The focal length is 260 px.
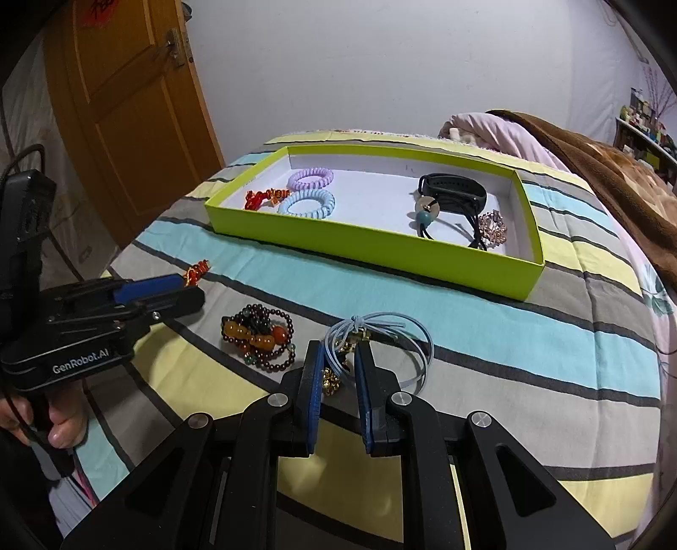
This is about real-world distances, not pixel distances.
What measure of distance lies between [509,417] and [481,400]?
0.020 metres

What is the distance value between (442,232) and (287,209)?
5.66 inches

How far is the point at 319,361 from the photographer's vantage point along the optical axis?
0.104m

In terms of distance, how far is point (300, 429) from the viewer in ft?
0.224

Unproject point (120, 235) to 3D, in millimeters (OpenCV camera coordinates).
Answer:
(-1406, -313, 1242)

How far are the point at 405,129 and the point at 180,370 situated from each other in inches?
54.12

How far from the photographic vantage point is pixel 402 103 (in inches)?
40.26

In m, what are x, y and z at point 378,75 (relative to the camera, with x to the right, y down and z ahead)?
(0.198, -0.975, 0.919)

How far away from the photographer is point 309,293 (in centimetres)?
17.4

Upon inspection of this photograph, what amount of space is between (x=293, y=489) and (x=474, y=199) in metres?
0.245

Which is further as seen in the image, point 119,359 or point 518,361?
point 518,361

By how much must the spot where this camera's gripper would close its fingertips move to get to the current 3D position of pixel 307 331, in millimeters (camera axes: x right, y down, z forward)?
(-18, -8, 26)

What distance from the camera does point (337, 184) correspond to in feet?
0.886

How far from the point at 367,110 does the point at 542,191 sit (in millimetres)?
1114

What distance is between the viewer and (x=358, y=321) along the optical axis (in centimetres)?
13.5

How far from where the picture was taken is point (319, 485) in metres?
0.094

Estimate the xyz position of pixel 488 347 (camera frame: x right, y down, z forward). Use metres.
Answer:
(0.088, 0.036, 0.129)

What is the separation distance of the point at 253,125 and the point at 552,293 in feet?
4.619

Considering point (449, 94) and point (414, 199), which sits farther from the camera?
point (449, 94)

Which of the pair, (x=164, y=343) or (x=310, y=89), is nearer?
(x=164, y=343)

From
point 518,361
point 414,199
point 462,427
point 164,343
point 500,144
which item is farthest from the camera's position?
point 500,144

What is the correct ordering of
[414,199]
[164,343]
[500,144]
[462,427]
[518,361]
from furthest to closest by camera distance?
[500,144] > [414,199] > [164,343] > [518,361] > [462,427]

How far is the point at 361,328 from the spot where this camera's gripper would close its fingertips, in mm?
19

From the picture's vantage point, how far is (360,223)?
0.706 ft

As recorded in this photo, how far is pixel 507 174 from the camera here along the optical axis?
0.688 feet

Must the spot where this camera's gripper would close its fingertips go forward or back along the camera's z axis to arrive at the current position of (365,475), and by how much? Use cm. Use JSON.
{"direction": "back", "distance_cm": 3.3}

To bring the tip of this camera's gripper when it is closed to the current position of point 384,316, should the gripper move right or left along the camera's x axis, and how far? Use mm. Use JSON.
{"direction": "right", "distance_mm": 28}
